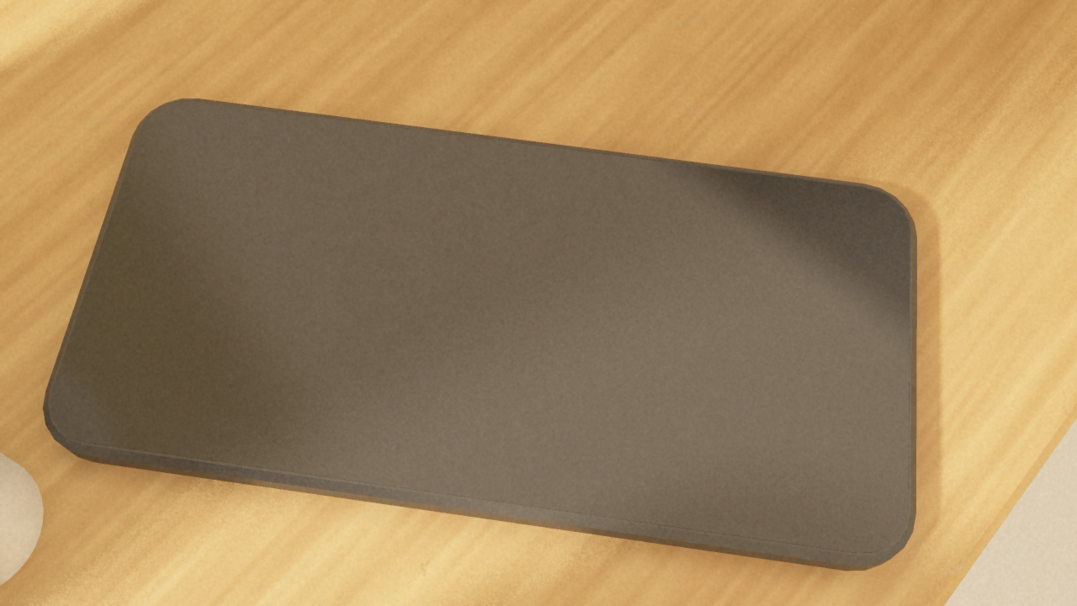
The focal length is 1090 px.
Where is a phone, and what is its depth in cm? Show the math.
Pixel: (502, 333)
Edge pixels: (87, 267), (915, 385)
Size in the image = √((915 - 87)² + (385 - 267)²) = 836 px
Physical size ≈ 16.0 cm
Depth = focal length × physical size / size in the image = 1090 × 16.0 / 836 = 20.9 cm
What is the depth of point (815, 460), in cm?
19.8
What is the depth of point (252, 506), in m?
0.202
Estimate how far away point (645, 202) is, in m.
0.219
